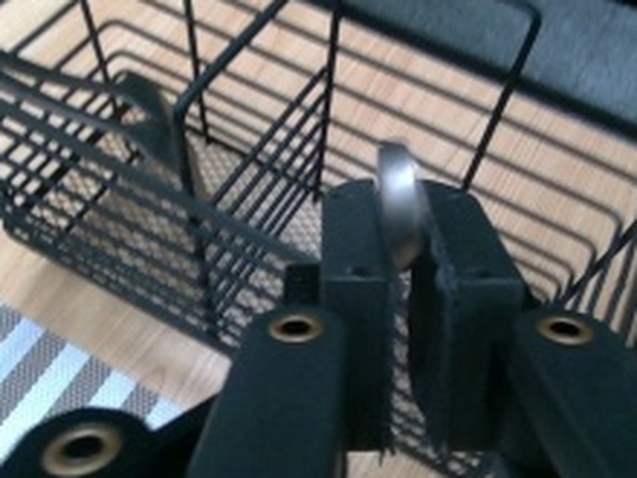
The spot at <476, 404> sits 8.6 centimeters from the camera.
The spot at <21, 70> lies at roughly 18.9 centimeters from the camera.
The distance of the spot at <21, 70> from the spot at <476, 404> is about 16.6 centimeters.
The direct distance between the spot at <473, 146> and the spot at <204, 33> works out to 15.9 centimeters.
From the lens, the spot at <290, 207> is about 29.0 centimeters away.
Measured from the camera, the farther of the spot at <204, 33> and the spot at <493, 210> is the spot at <204, 33>.
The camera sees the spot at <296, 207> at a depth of 29.0 centimeters.
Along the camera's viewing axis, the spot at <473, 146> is 31.4 centimeters out.
